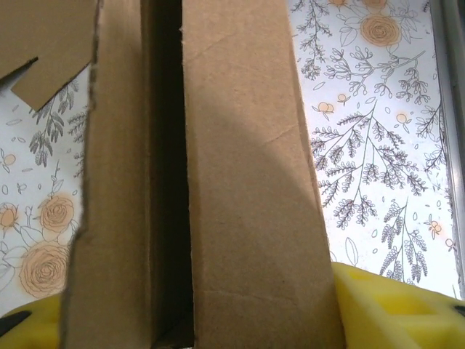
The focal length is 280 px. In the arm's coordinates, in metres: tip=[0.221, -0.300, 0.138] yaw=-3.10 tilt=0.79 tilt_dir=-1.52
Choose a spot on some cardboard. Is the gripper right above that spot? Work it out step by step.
Cardboard: at (262, 281)
Going straight down, the gripper lands at: (240, 278)
Error right in the image: about 0.006 m
Error up in the image: about 0.000 m
Image right, in the arm's axes = (cos(yaw), sin(yaw)) = (cos(-3.10), sin(-3.10)) = (-0.999, -0.042)
Image up, in the arm's axes = (-sin(yaw), cos(yaw)) = (0.042, -0.999)
Move = error right * image right + error up * image up = 0.006 * (-0.999, -0.042) + 0.000 * (0.042, -0.999) = (-0.006, 0.000) m
New position = tip + move = (0.221, -0.300) + (-0.006, 0.000) = (0.215, -0.300) m
Distance to move = sqrt((-0.006)^2 + 0.000^2) = 0.006 m
Lined up (within 0.02 m)? 0.006 < 0.02, so yes
